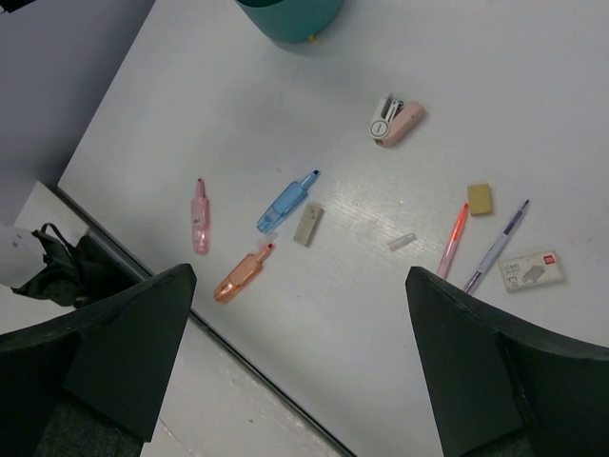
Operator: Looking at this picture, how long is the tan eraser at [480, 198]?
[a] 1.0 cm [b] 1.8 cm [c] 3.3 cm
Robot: c
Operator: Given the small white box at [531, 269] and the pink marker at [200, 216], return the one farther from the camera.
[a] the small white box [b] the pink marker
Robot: b
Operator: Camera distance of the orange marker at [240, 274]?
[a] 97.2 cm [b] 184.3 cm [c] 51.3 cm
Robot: c
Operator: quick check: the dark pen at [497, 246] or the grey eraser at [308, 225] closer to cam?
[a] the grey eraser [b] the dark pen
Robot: b
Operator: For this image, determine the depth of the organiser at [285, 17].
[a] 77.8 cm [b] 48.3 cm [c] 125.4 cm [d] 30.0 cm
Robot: b
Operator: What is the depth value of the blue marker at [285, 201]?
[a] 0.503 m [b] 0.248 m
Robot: a
